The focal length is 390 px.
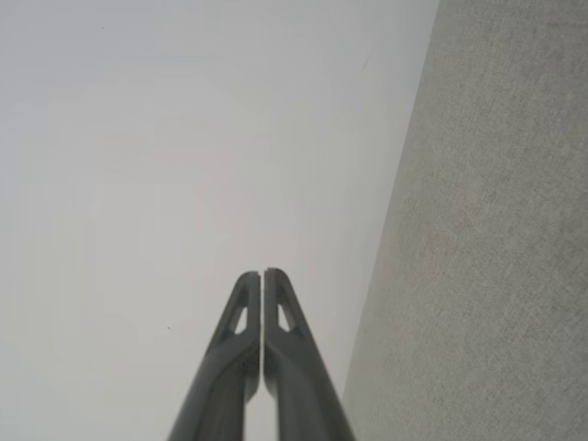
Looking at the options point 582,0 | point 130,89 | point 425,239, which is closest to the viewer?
point 582,0

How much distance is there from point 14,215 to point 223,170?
12.73 inches

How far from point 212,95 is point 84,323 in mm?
441

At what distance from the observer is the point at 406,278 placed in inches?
14.17

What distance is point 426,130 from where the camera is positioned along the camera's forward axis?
34.0 centimetres

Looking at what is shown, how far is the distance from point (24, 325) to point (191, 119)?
0.46 meters

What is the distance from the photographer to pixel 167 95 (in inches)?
19.95

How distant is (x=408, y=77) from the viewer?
1.814 feet

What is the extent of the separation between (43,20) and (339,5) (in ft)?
1.23

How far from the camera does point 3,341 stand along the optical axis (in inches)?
24.19

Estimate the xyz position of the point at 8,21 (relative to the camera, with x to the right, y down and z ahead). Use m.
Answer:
(-0.351, -0.246, 0.432)

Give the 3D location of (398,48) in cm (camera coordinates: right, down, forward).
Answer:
(14.0, -23.1, 53.2)

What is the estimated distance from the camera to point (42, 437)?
2.332 ft

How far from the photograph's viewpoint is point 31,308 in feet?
1.98

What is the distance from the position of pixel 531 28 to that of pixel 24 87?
1.803ft

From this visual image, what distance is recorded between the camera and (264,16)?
0.49 m

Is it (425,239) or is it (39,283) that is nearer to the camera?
(425,239)

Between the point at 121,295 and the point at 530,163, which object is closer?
the point at 530,163

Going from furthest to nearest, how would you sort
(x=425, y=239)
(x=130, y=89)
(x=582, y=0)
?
(x=130, y=89) → (x=425, y=239) → (x=582, y=0)

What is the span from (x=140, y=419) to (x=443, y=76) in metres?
0.78

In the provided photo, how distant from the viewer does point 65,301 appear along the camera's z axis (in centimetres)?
60.8

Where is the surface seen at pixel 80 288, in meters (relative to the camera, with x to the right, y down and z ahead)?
(-0.350, 0.112, 0.603)

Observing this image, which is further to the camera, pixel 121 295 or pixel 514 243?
pixel 121 295
